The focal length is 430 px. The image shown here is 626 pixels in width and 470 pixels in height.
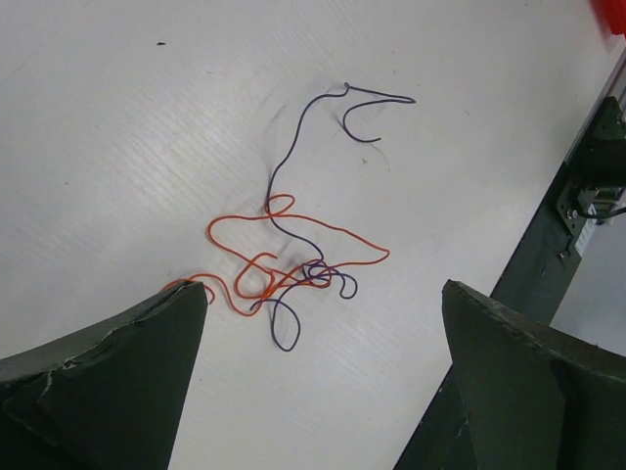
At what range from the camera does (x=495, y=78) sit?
435 mm

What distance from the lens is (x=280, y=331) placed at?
1.102 feet

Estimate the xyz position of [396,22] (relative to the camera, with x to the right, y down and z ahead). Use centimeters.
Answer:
(7.2, -18.3, 36.3)

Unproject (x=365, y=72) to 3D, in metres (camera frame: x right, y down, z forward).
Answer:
(0.044, -0.134, 0.352)

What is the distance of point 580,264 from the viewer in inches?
22.29

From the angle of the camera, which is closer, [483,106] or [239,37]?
[239,37]

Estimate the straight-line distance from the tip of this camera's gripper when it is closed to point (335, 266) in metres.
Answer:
0.207

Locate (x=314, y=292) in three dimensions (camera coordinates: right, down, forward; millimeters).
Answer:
(2, 47, 349)

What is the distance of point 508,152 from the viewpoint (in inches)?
18.03

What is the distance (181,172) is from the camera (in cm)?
28.5

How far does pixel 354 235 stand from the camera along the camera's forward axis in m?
0.364

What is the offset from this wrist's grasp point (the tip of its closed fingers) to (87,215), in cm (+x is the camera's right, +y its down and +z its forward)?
(-14.0, -3.1, 11.1)

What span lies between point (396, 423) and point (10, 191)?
14.61 inches

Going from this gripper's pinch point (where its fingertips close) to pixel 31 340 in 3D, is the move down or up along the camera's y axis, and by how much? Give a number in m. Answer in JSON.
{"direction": "down", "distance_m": 0.042}

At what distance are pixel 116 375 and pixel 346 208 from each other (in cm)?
28.1

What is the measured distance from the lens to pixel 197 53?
0.282 metres

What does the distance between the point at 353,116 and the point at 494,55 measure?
0.637 ft

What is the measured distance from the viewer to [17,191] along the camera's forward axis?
0.241m

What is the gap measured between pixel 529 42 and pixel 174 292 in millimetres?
488

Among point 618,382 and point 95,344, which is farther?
point 95,344

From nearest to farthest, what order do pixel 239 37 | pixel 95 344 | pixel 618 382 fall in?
1. pixel 618 382
2. pixel 95 344
3. pixel 239 37

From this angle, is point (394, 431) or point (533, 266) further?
point (533, 266)

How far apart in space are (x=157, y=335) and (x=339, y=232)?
25.5 centimetres

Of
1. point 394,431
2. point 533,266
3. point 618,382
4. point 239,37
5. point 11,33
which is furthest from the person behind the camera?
point 533,266

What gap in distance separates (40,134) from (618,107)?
2.181 feet

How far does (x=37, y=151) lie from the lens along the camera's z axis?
0.799 feet

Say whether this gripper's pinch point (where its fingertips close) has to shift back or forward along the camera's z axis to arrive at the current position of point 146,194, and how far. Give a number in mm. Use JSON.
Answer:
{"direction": "forward", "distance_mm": 126}
